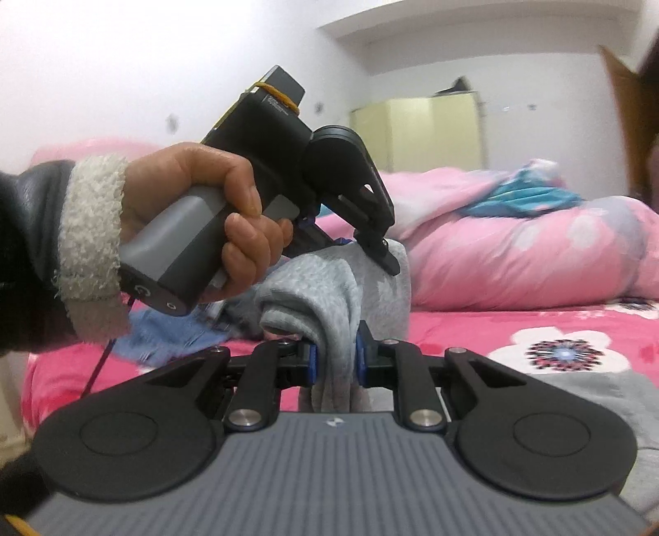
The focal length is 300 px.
**How far is the spot at (164, 59) away from the spot at (150, 180) in cm?**
149 cm

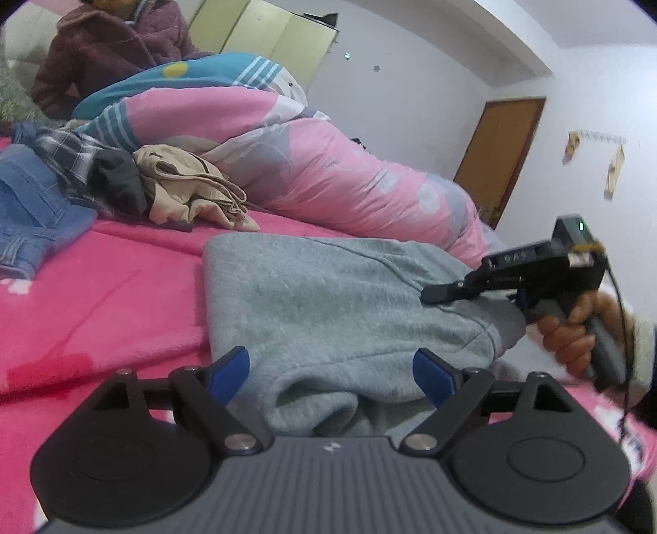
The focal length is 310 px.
**How far is the spot at (499, 338) away from the spot at (552, 201) in cm?**
199 cm

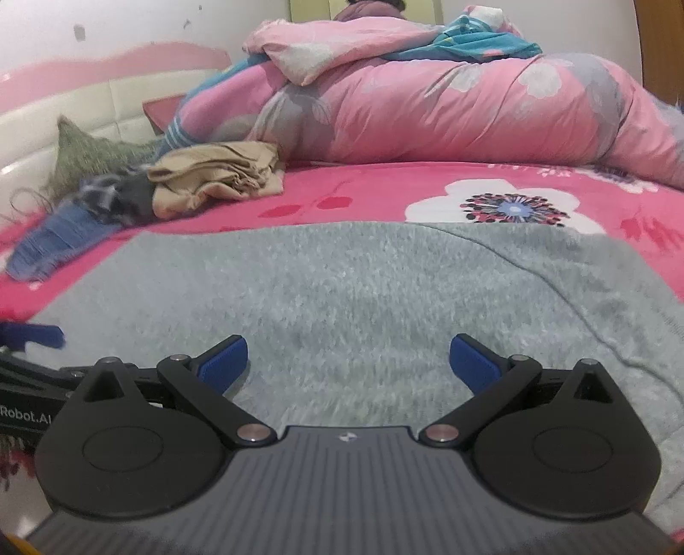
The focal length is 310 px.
**How far is the spot at (257, 450) away from the spot at (345, 250) in cm?**
18 cm

